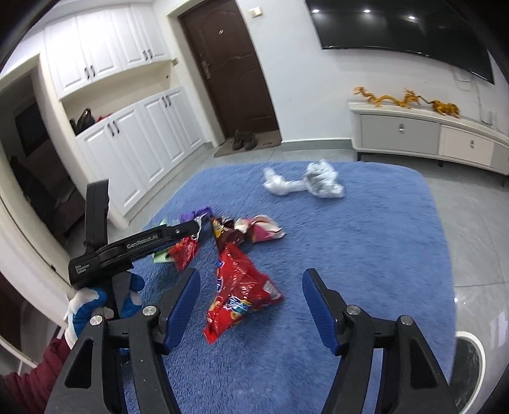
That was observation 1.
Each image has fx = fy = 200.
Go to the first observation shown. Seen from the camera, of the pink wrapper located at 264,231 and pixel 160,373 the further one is the pink wrapper located at 264,231.
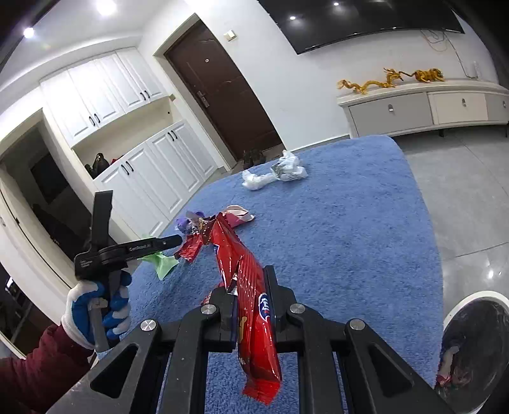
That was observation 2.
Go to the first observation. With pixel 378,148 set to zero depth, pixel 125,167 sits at 0.42 metres.
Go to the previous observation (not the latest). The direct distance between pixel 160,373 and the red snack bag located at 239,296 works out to 0.13 metres.
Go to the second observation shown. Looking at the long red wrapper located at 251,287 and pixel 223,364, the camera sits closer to the long red wrapper located at 251,287.
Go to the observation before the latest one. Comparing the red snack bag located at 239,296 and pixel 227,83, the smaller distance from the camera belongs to the red snack bag located at 239,296.
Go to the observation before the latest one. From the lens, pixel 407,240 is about 0.20 metres away.
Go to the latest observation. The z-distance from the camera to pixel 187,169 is 2.15 metres.
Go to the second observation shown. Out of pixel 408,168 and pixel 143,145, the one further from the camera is pixel 143,145.
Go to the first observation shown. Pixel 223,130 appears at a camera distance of 2.37 metres.
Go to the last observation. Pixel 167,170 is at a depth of 1.92 metres.
